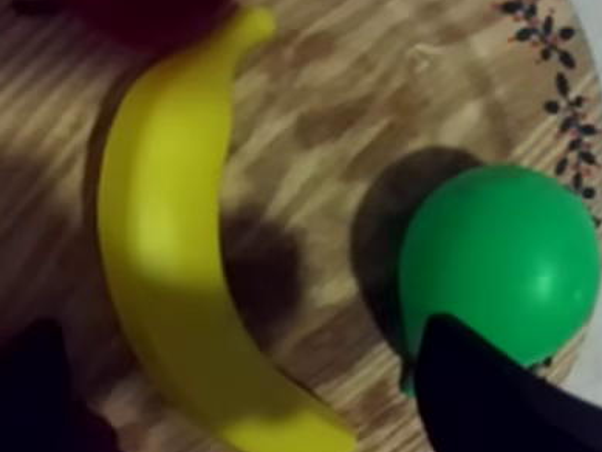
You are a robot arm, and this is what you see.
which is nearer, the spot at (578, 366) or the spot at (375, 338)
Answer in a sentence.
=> The spot at (375, 338) is closer.
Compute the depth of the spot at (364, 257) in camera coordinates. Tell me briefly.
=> 8.5 inches from the camera.
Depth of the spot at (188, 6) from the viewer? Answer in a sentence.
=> That's 5.5 inches.
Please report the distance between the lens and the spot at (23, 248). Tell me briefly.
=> 6.7 inches or so.
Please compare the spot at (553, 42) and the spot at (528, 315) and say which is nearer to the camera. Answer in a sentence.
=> The spot at (528, 315) is nearer.
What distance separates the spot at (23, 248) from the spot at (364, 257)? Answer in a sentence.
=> My estimate is 4.6 inches.
